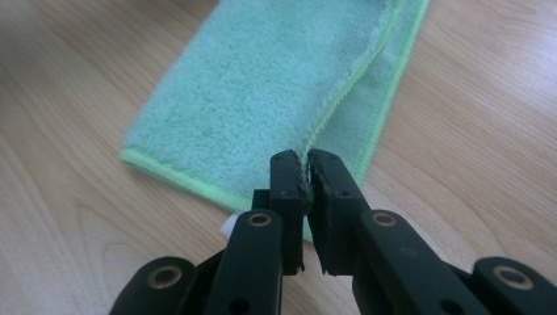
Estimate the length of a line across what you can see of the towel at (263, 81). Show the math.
Real size ≈ 13.2 cm
Edge pixels: (183, 53), (383, 125)
Size in pixels = √((383 − 183)² + (125 − 53)²) = 213 px
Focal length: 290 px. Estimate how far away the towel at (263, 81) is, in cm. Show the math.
Depth = focal length × real size ÷ size in pixels = 290 × 13.2 ÷ 213 = 18.0 cm
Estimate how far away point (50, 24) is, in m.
0.207
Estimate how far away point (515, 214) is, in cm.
13.8
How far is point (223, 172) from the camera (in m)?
0.152
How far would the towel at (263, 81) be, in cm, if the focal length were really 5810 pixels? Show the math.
Depth = focal length × real size ÷ size in pixels = 5810 × 13.2 ÷ 213 = 360.1 cm
